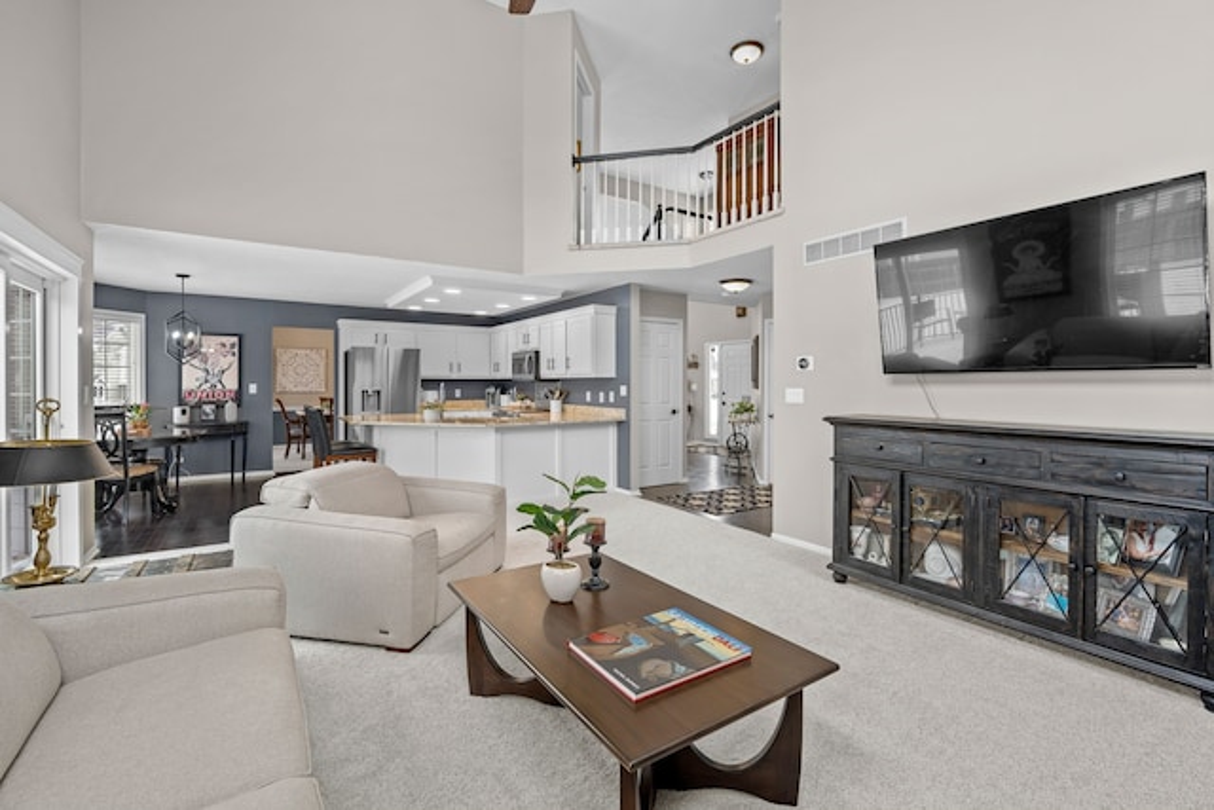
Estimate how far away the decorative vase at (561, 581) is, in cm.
204.7
